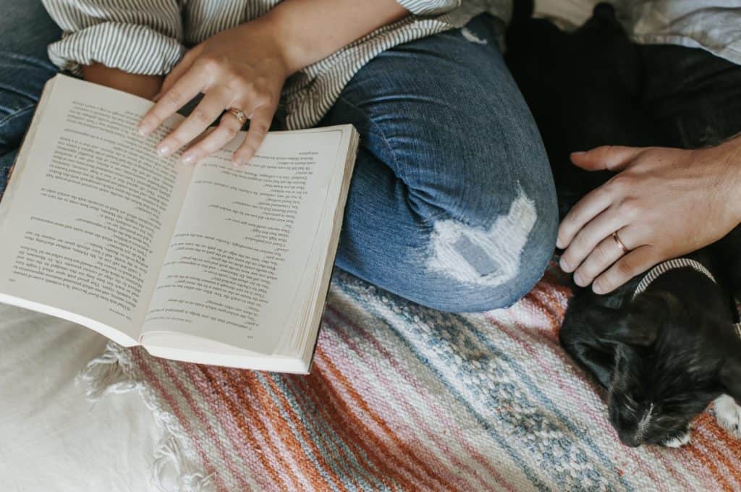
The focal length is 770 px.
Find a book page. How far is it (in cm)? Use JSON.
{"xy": [247, 242], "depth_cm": 63.6}
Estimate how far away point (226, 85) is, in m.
0.670
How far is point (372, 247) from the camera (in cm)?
71.1
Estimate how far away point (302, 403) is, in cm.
72.3
